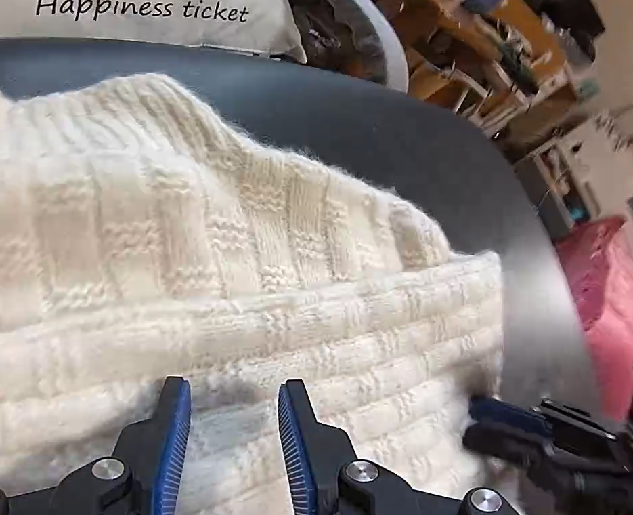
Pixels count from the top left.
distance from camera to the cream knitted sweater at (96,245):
12.1 centimetres.
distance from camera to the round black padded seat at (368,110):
35.3 centimetres.
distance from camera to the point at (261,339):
15.4 centimetres.
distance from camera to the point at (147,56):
21.4 centimetres.
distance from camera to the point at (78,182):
11.7 centimetres.
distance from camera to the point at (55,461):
9.2 centimetres.
